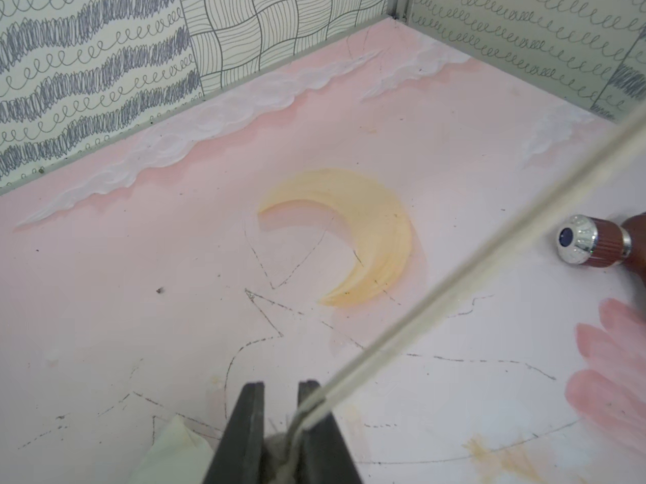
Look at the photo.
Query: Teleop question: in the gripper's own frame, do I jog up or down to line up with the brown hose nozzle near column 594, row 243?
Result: down
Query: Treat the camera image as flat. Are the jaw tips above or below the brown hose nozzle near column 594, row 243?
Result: below
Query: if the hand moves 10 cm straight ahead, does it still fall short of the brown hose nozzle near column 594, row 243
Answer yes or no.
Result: yes
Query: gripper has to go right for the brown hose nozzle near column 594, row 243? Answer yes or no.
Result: yes
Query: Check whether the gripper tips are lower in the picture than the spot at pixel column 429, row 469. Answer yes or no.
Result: no
